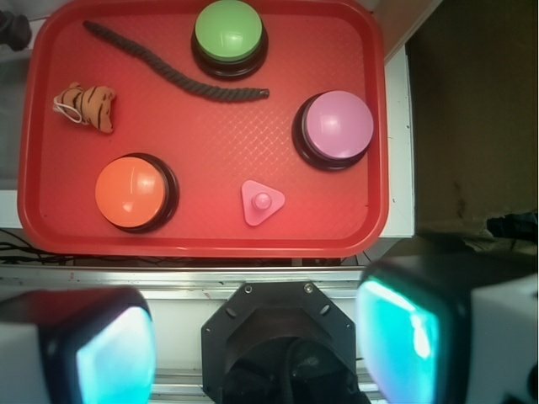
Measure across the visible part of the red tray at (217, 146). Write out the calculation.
Physical size ≈ 39.0 cm
Opposite edges: (24, 128), (386, 128)
Apparent size = 386 - 24 = 362 px
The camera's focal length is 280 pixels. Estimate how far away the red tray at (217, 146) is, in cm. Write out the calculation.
Distance = focal length × physical size / apparent size = 280 × 39.0 / 362 = 30.2 cm
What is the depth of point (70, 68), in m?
0.297
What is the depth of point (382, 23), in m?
0.285
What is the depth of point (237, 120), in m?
0.300
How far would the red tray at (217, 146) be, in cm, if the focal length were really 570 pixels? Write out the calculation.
Distance = focal length × physical size / apparent size = 570 × 39.0 / 362 = 61.4 cm
